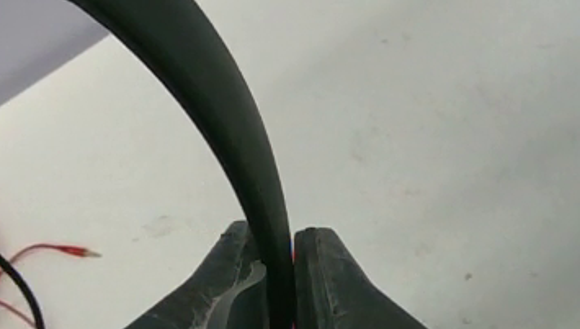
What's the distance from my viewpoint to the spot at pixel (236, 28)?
62.4 cm.
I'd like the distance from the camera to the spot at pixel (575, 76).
50.1 cm.
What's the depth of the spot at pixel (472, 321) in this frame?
47.1 cm.
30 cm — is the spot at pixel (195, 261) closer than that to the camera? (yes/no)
No.
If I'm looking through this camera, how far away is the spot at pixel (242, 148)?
10.9 cm.
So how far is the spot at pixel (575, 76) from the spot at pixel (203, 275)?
45.3 cm.
